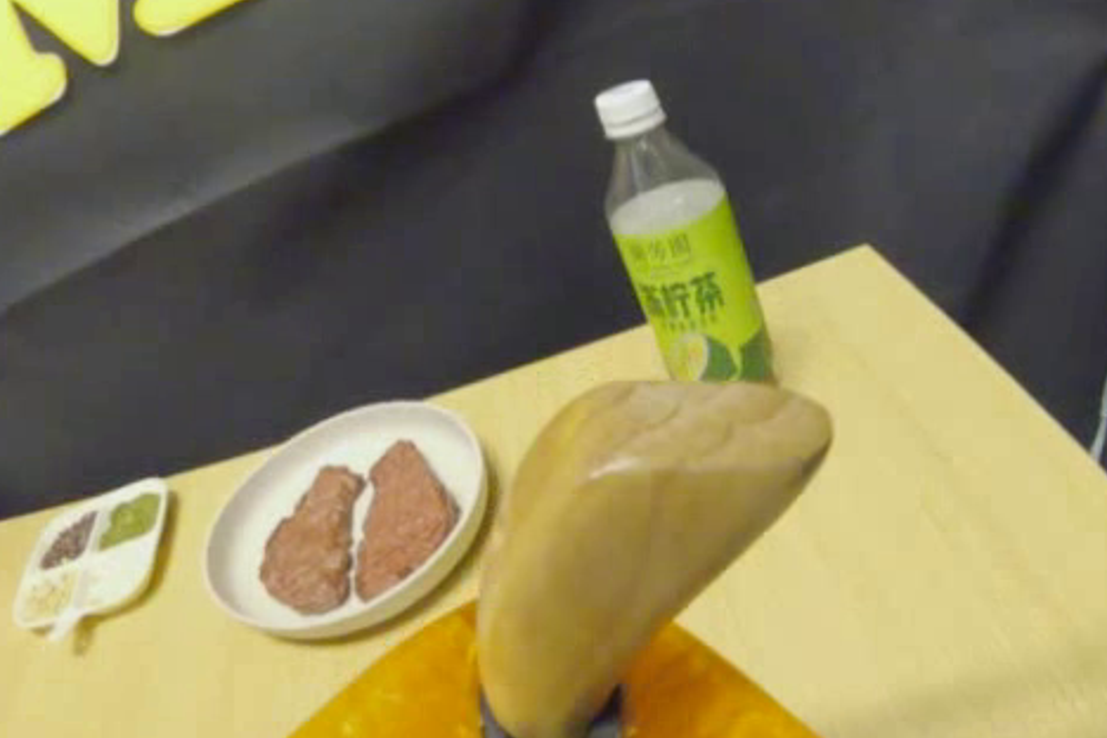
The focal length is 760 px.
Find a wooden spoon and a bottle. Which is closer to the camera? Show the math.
Wooden spoon: at (623, 547), depth ≈ 8.1 cm
Bottle: at (689, 251), depth ≈ 35.5 cm
Compare the depths: 8.1 < 35.5
Closer to the camera: wooden spoon
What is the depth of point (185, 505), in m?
0.543
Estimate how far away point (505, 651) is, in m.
0.093
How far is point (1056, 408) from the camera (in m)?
0.793
